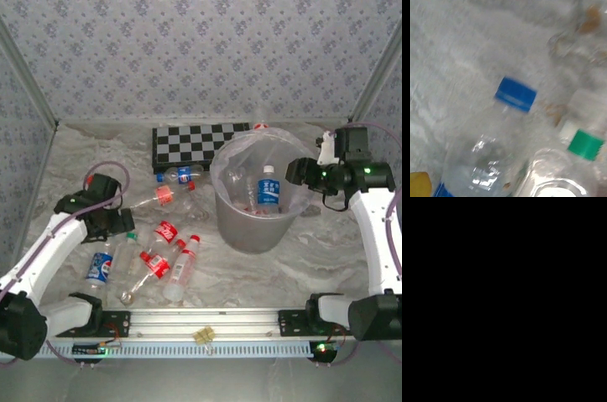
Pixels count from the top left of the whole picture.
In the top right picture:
Left/right offset of the blue-cap bottle located at (479, 178) with respect to the end effector? Give it in inches. left 1.5
The blue-cap bottle located at (479, 178): how far in front of the fingers, along the direction the hand points? Give it in inches. Leave out the unit. 2.1
